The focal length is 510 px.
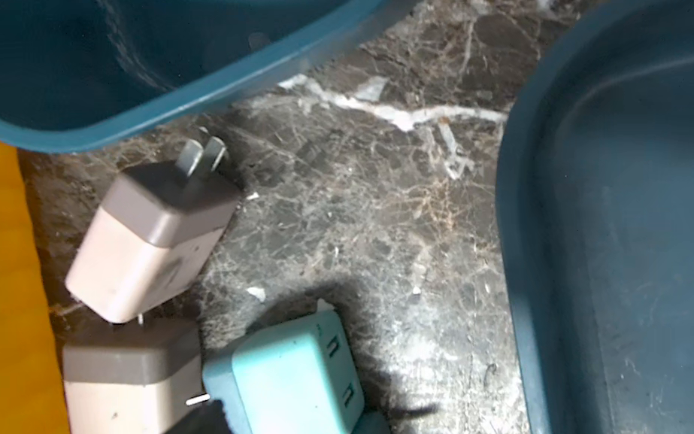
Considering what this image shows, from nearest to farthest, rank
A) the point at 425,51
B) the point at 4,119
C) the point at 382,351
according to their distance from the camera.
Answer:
the point at 4,119 → the point at 425,51 → the point at 382,351

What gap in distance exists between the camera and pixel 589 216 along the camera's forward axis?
17.2cm

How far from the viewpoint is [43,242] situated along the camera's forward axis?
0.26 m

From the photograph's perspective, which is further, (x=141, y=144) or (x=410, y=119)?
(x=141, y=144)

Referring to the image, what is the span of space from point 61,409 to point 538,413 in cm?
20.4

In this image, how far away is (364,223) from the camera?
0.21m

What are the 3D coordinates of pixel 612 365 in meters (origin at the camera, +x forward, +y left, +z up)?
(0.180, -0.098, -0.052)

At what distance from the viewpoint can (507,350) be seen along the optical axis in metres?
0.20

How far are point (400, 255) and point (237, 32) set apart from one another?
0.10m

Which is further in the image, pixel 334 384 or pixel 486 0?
pixel 334 384

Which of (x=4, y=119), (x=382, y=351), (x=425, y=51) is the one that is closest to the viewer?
(x=4, y=119)

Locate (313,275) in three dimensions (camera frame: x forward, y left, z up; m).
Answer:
(0.218, 0.011, -0.021)

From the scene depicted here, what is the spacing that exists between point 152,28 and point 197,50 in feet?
0.07

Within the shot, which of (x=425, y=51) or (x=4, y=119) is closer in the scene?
(x=4, y=119)

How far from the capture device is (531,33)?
0.17 meters

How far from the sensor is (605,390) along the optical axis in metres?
0.18

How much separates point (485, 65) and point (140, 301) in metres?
0.14

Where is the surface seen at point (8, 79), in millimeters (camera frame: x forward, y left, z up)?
(179, 99, 41)

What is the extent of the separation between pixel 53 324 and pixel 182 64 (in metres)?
0.12

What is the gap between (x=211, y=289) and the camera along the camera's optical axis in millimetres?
234

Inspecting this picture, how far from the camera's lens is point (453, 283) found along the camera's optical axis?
0.20 m

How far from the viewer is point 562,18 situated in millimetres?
166

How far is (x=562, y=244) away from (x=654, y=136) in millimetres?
50
